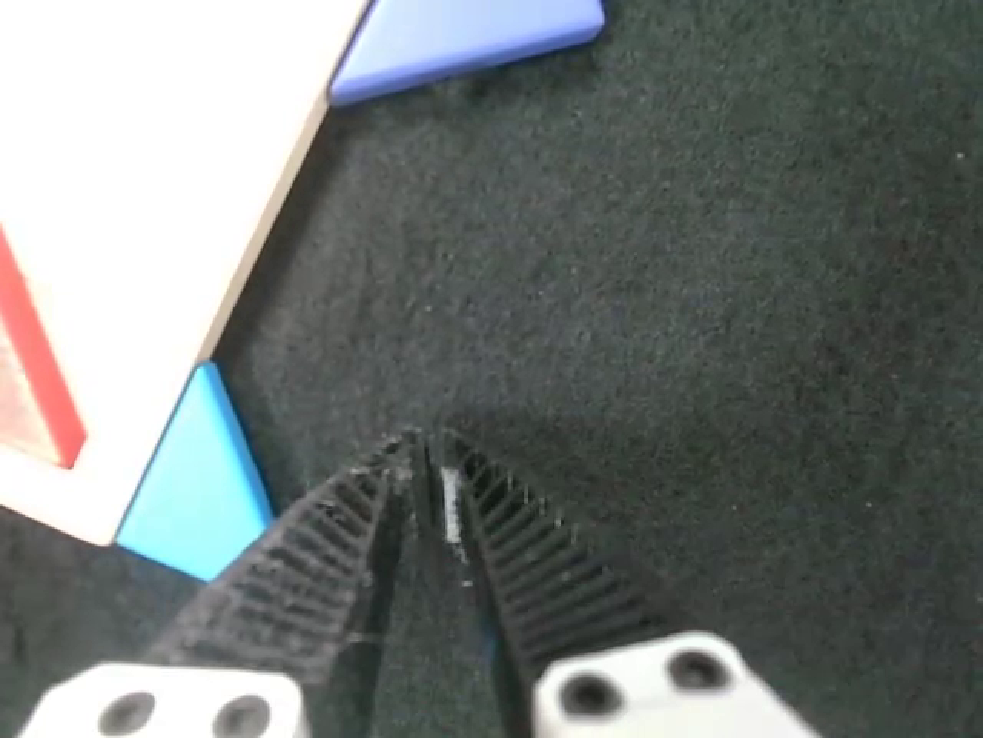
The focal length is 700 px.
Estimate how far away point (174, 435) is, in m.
0.121
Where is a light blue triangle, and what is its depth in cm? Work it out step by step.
Pixel: (197, 478)
Edge pixels: (157, 450), (268, 502)
Apparent span = √((268 − 157)² + (502 − 450)²) = 123 px
True span ≈ 2.1 cm
Distance = focal length × true span ÷ apparent span = 700 × 2.1 ÷ 123 = 12.0 cm
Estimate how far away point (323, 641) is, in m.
0.082
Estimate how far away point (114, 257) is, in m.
0.119
